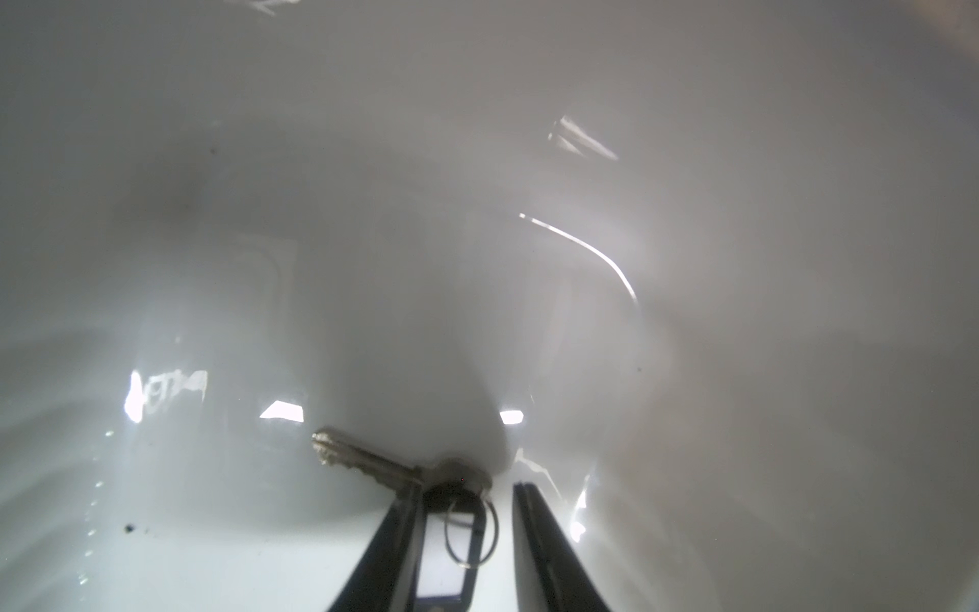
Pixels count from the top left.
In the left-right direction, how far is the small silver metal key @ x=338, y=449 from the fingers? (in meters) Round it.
The sideways correction needed to align the end effector with the small silver metal key @ x=338, y=449 is 0.04 meters to the left.
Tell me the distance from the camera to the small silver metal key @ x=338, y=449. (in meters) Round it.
Looking through the camera, the small silver metal key @ x=338, y=449 is about 0.09 meters away.
